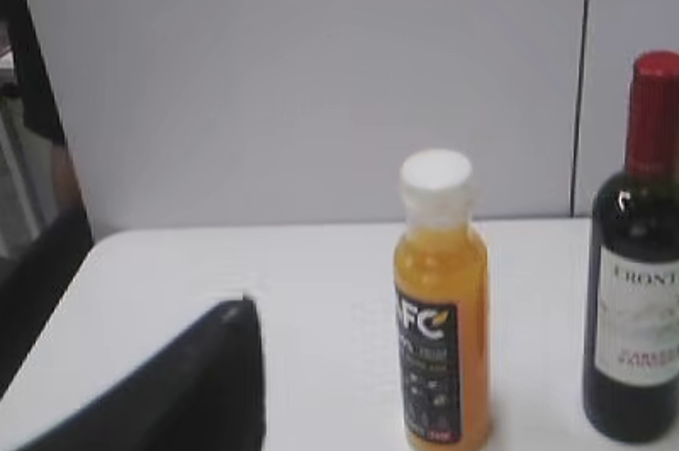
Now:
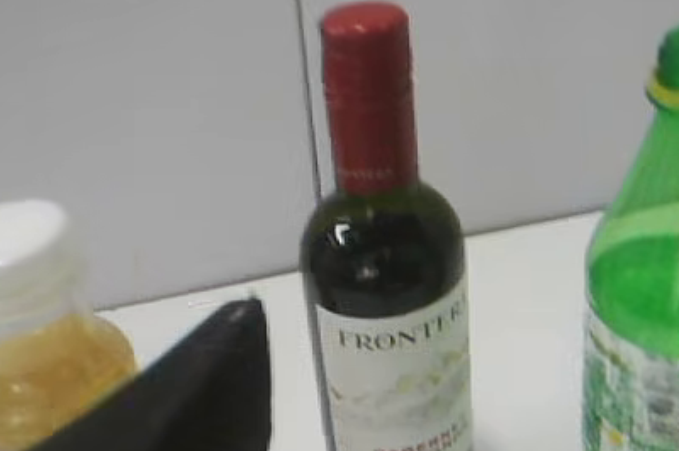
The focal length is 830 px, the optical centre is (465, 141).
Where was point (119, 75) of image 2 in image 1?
[465, 66]
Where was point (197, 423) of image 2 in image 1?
on the gripper
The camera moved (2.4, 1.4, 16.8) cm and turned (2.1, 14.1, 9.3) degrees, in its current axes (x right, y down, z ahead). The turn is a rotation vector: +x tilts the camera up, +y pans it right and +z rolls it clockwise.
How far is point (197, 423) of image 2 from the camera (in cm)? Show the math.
Same point in image 1: it moves with the camera, so can't triangulate
Depth by eye ≈ 9.1 cm
